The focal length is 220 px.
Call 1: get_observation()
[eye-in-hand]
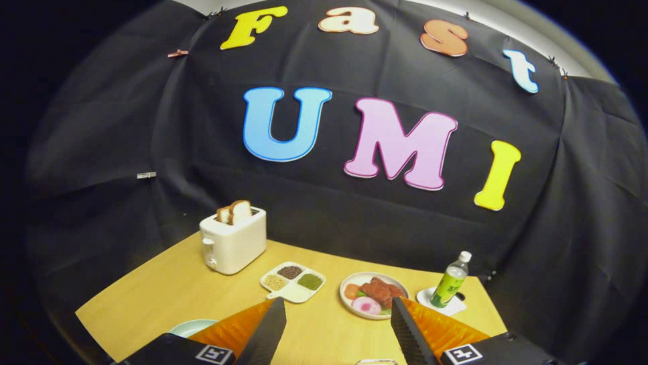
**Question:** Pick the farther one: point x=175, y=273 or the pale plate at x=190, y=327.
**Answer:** Point x=175, y=273.

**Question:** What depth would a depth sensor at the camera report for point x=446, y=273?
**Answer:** It's roughly 44.6 cm from the lens.

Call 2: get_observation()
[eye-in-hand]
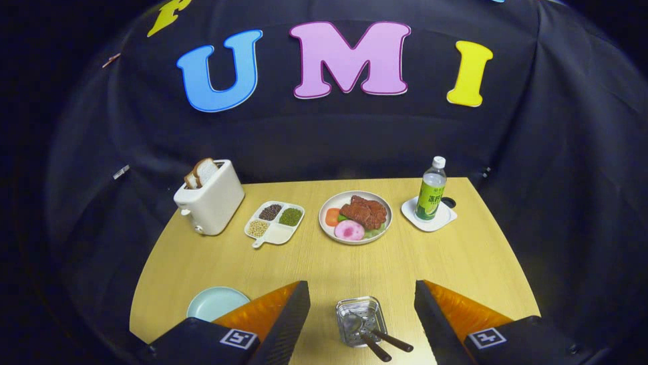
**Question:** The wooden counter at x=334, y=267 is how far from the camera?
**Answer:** Looks like 47.4 cm.

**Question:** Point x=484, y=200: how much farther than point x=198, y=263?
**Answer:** Approximately 37.7 cm.

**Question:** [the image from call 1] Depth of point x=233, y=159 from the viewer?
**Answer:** I'd estimate 85.4 cm.

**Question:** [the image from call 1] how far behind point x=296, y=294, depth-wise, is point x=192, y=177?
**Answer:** Roughly 41.0 cm.

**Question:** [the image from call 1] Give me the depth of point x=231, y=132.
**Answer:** Point x=231, y=132 sits about 83.0 cm away.

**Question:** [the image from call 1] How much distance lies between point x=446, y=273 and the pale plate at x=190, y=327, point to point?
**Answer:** Around 63.1 cm, point to point.

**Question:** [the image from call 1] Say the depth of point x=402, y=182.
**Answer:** 74.7 cm or so.

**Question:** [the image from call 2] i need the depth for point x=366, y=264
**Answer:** Point x=366, y=264 sits about 46.3 cm away.

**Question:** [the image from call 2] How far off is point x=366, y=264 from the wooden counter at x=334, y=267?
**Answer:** Straight line: 7.7 cm.

